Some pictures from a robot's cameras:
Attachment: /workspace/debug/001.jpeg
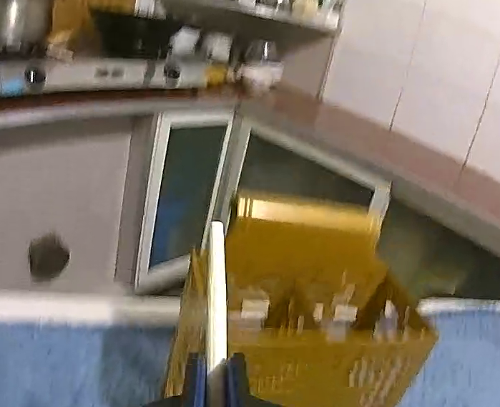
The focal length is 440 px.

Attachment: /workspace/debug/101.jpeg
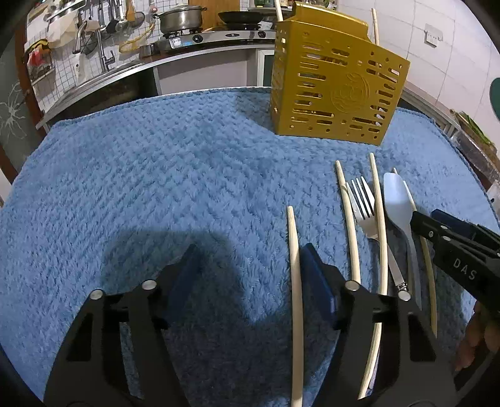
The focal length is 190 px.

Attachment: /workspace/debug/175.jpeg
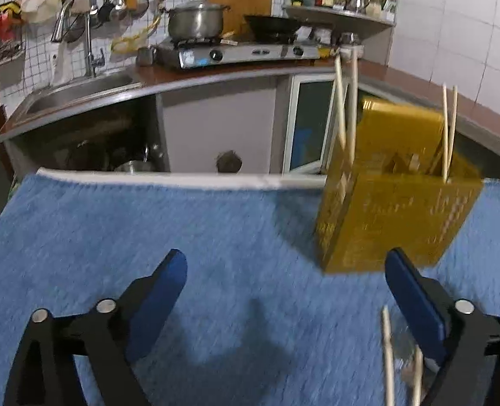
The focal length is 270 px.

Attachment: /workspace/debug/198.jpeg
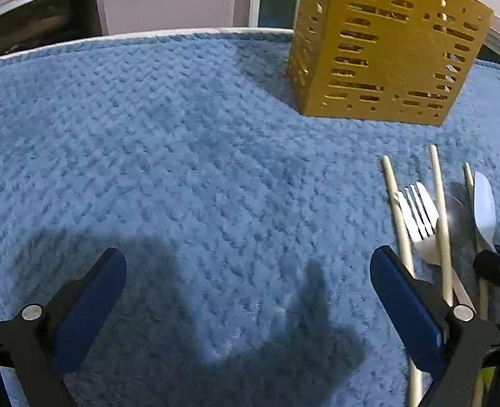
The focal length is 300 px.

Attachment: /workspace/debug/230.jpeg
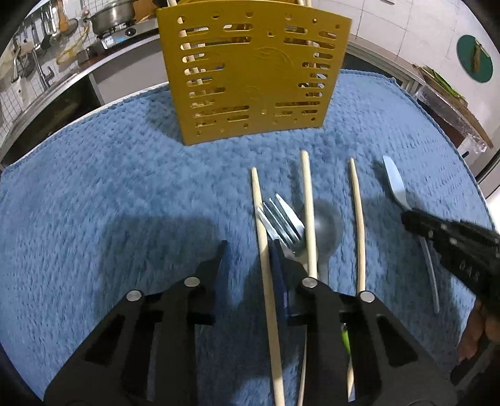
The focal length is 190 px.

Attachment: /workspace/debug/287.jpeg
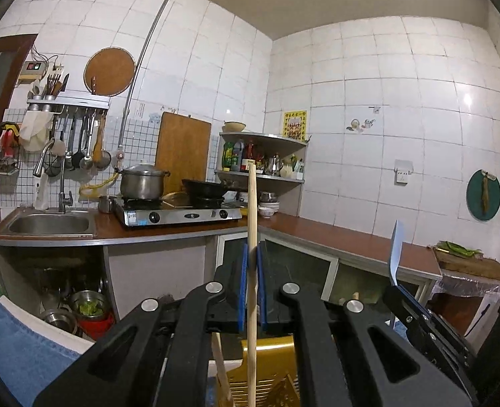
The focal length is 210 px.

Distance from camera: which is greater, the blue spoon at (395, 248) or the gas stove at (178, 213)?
the gas stove
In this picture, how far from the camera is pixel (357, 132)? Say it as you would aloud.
one thousand three hundred sixty-eight millimetres
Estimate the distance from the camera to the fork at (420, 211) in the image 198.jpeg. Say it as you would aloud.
one hundred seventy-eight millimetres
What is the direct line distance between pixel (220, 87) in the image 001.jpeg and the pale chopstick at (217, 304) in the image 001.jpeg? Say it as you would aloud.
one thousand four hundred fifty-eight millimetres
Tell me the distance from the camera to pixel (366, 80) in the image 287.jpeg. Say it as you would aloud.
one thousand two hundred sixty-five millimetres
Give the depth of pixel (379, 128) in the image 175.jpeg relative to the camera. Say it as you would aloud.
two hundred thirty-six millimetres
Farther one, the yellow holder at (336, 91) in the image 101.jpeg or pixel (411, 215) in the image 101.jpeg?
the yellow holder at (336, 91) in the image 101.jpeg
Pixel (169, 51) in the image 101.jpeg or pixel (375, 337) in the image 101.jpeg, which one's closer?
pixel (375, 337) in the image 101.jpeg
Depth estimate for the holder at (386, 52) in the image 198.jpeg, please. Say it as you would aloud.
one hundred eighty-one millimetres
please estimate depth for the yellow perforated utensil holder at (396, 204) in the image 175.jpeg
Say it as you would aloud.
two hundred three millimetres
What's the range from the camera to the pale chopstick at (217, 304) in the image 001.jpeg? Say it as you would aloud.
one hundred thirty-four millimetres
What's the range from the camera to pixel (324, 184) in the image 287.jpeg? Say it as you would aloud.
one thousand five hundred ninety-five millimetres
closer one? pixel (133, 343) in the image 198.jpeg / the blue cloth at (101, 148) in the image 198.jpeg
pixel (133, 343) in the image 198.jpeg
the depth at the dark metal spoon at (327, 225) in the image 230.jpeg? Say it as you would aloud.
one hundred thirty-seven millimetres
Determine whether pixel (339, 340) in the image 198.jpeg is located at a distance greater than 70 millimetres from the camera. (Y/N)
Y
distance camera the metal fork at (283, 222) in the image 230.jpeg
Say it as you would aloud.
one hundred thirty-three millimetres
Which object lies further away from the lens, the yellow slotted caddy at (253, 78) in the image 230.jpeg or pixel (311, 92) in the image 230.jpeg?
pixel (311, 92) in the image 230.jpeg
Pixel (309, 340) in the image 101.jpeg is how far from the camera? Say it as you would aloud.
eighty-seven millimetres
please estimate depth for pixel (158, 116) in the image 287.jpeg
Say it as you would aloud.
one thousand two hundred fifty-two millimetres
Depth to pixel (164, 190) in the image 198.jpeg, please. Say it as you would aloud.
one hundred seventy-five millimetres
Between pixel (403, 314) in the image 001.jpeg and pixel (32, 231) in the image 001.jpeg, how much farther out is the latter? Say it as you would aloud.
seven hundred eighty-five millimetres
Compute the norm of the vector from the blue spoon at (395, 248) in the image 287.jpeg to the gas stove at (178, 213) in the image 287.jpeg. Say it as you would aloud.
nine hundred fifty-six millimetres
